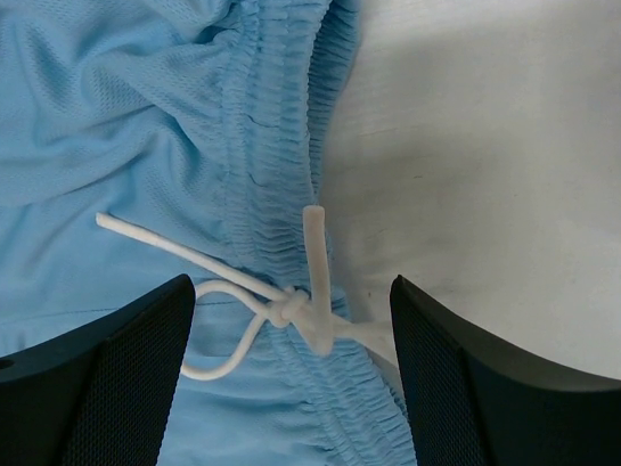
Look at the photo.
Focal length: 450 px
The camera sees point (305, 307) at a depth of 20.3cm.
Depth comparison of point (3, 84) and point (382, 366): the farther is point (382, 366).
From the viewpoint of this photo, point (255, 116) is 16.5cm away.
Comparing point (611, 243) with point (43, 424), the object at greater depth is point (611, 243).
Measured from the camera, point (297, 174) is 16.9cm away.
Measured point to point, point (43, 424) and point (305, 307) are 14.2cm apart.
